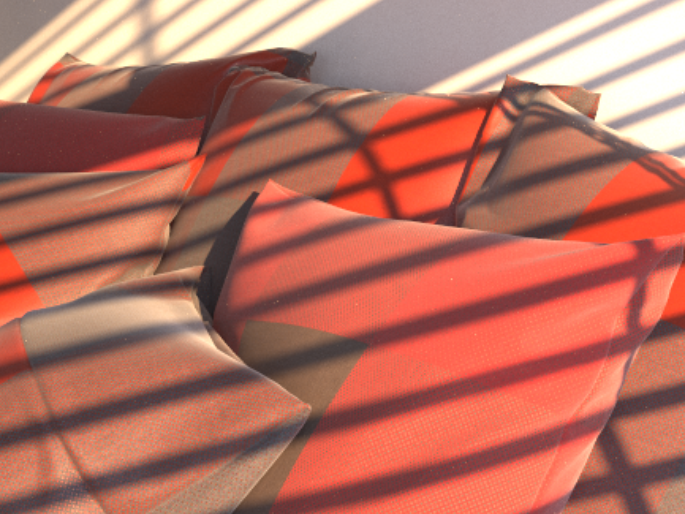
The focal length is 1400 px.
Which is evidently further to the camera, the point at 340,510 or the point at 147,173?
the point at 147,173

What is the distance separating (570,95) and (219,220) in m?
0.54

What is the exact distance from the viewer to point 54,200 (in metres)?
2.07

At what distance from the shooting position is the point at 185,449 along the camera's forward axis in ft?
4.49

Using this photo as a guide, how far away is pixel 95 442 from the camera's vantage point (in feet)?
4.57

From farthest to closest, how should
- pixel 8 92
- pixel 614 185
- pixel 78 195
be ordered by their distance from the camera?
pixel 8 92
pixel 78 195
pixel 614 185

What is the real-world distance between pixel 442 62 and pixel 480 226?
2.02 ft

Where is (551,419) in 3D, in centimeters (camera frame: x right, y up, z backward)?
(19, -15, -128)

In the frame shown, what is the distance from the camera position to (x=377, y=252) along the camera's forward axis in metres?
1.51

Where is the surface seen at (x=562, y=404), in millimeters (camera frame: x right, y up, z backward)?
(201, -135, -1273)

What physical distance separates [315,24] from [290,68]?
146mm

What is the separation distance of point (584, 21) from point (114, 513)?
973mm

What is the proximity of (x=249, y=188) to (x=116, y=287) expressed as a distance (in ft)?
1.02

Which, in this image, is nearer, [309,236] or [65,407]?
[65,407]

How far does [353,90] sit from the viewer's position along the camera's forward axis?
2062 millimetres

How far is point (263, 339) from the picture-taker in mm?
1559

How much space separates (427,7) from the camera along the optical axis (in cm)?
221

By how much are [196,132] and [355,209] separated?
1.41 feet

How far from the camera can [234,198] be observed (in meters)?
2.01

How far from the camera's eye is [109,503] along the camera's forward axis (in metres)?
1.38

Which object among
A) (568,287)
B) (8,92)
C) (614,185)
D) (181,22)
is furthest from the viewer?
(8,92)

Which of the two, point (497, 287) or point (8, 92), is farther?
point (8, 92)

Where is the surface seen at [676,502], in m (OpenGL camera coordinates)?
(0.32, -0.24, -1.33)
